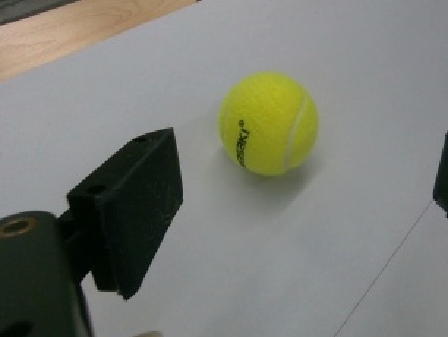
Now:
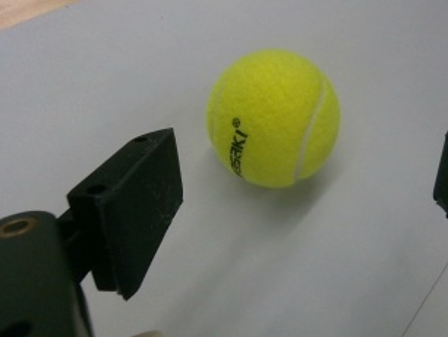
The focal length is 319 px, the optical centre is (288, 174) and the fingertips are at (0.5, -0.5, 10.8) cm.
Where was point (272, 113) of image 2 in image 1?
[267, 116]
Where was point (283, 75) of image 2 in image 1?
[275, 89]
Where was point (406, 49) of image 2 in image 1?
[377, 72]
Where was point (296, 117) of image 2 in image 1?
[284, 119]
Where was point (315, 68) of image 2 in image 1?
[299, 85]
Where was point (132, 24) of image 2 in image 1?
[155, 54]
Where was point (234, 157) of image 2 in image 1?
[240, 149]
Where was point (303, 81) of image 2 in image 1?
[289, 93]
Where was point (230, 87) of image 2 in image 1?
[236, 98]
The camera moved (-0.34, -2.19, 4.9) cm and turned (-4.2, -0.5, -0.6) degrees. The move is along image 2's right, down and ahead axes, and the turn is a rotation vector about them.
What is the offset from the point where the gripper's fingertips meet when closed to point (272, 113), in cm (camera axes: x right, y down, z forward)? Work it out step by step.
In image 1: (267, 116)
Lens distortion: small
With the camera's turn undone = (267, 116) rotated by (4.2, 0.5, 0.6) degrees = (270, 91)
Disparity in y = 91 − 113 = -22 px
Pixels from centre = 91 − 174 = -83 px
Depth = (focal length × move down − pixels from centre × move ahead) ÷ disparity = (319 × (-2.19) − (-83) × 4.9) ÷ (-22) = (-698.61 − (-406.7)) ÷ (-22) = -291.91 ÷ (-22) = 13.3 cm
Right of the camera = (x − centre x) × depth ÷ focal length = (272 − 288) × 13.3 ÷ 319 = -0.7 cm
Down from the camera = (y − centre y) × depth ÷ focal length = (113 − 174) × 13.3 ÷ 319 = -2.5 cm
From the fingertips = (right, down, depth) − fingertips = (-0.7, -2.5, 13.3) − (0.5, -0.5, 10.8) = (-1.2, -2.0, 2.5) cm
Would the fingertips close on that exact spot? no
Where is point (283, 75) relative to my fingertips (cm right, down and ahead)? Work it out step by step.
In image 1: (275, 89)
Lens distortion: small
With the camera's turn undone = (275, 89) rotated by (4.2, 0.5, 0.6) degrees = (279, 63)
Disparity in y = 63 − 75 = -12 px
Pixels from centre = 63 − 174 = -111 px
Depth = (focal length × move down − pixels from centre × move ahead) ÷ disparity = (319 × (-2.19) − (-111) × 4.9) ÷ (-12) = (-698.61 − (-543.9)) ÷ (-12) = -154.71 ÷ (-12) = 12.9 cm
Right of the camera = (x − centre x) × depth ÷ focal length = (283 − 288) × 12.9 ÷ 319 = -0.2 cm
Down from the camera = (y − centre y) × depth ÷ focal length = (75 − 174) × 12.9 ÷ 319 = -4.0 cm
From the fingertips = (right, down, depth) − fingertips = (-0.2, -4.0, 12.9) − (0.5, -0.5, 10.8) = (-0.7, -3.5, 2.1) cm
Would the fingertips close on that exact spot? no
